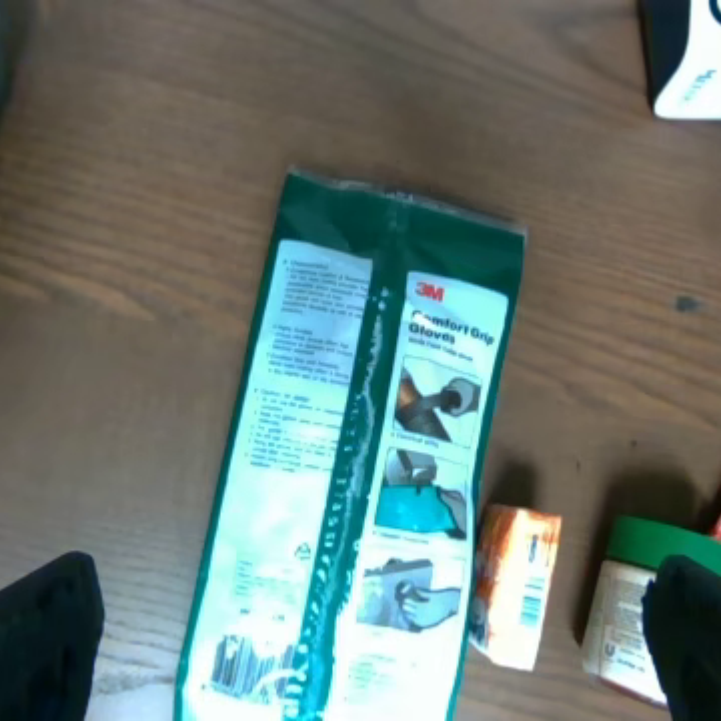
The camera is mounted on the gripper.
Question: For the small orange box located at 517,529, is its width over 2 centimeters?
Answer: Yes.

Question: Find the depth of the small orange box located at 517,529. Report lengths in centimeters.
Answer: I'd estimate 32.3 centimeters.

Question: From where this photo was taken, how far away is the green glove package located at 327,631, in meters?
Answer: Roughly 0.311 meters.

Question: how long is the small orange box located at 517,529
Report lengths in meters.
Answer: Best guess, 0.075 meters.

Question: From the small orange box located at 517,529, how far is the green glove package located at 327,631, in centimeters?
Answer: They're about 10.5 centimeters apart.

